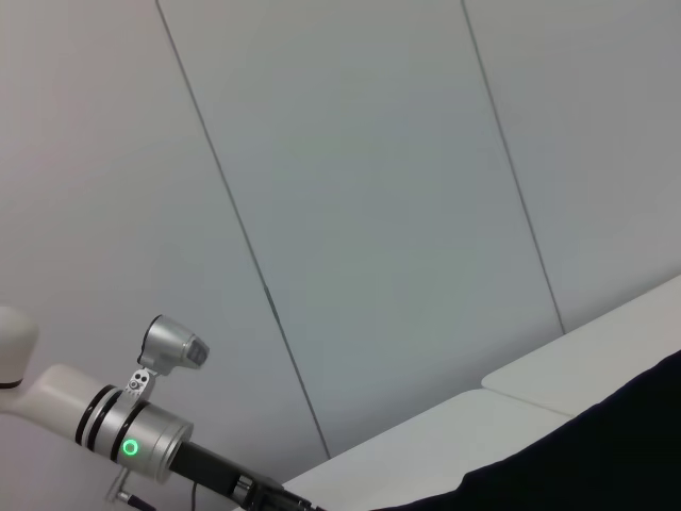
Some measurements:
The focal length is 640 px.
<question>what depth is the spot at 332,357 at
[millimeters] Don't use digits.</question>
<answer>Eight hundred sixty-five millimetres.</answer>
<question>Give me the range from the camera to the spot at 96,186. [millimeters] Don't use digits.</question>
<answer>Seven hundred sixty-three millimetres.</answer>
<question>From where the camera sits, does the spot at 570,187 lie nearer than the spot at 505,450? True or false?</question>
<answer>False.</answer>
<question>Which is further off, the spot at 304,137 or the spot at 455,475?</question>
<answer>The spot at 304,137.</answer>
<question>At what distance from the camera does the spot at 328,113 appear? [millimeters] Don't use digits.</question>
<answer>Eight hundred forty millimetres.</answer>
